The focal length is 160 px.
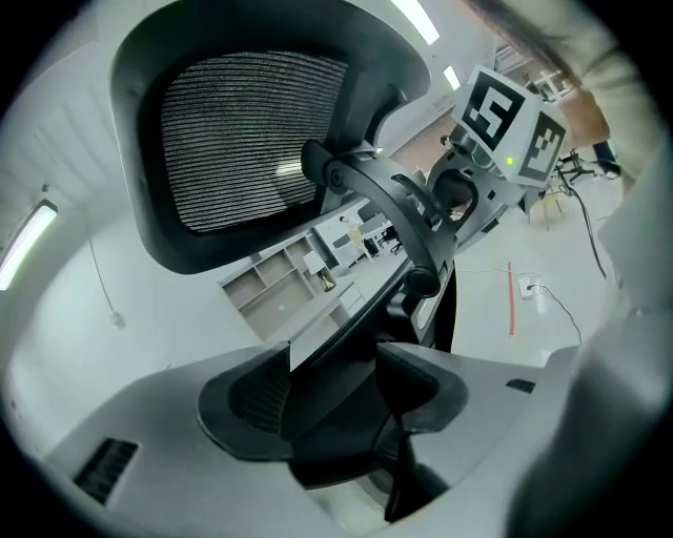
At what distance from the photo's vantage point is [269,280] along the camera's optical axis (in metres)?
1.32

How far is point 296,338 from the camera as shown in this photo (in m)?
0.96

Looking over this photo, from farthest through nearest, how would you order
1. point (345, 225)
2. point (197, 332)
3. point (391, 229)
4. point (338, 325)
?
point (345, 225), point (391, 229), point (338, 325), point (197, 332)

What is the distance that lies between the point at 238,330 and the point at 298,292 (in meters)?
0.61

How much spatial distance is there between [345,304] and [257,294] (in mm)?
734

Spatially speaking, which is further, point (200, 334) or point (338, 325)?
point (338, 325)

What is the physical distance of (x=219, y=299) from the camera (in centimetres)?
109.8

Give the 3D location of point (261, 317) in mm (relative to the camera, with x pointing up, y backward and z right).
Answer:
(-436, -1242, -654)

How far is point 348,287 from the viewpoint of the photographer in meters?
1.29

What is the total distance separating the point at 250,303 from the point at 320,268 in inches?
26.03

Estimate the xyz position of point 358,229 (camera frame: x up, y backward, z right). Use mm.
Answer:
(897, -3718, 480)

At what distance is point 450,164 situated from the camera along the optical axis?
0.15 m

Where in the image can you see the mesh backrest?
[247,138]

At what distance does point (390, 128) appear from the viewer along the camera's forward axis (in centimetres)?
338.4

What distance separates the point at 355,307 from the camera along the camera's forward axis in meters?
1.30

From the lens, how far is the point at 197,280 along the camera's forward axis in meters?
1.04

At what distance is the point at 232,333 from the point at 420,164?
235.10 inches

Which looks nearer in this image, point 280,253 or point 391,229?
point 280,253
